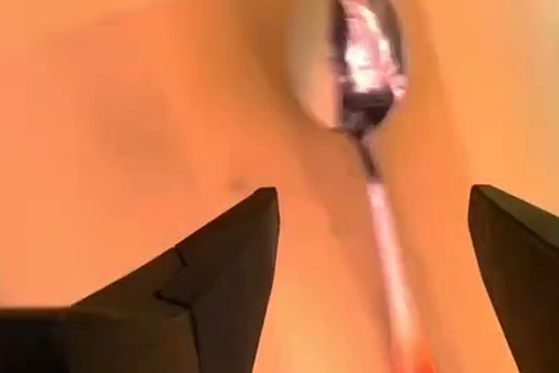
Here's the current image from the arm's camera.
Forward gap along the gripper's axis between gripper tips and the metal spoon at pixel (348, 67)? Answer in inches.
1 in
Is the robot's tool lined up with the metal spoon at pixel (348, 67), allowing 2 in of error? (Y/N)
Y
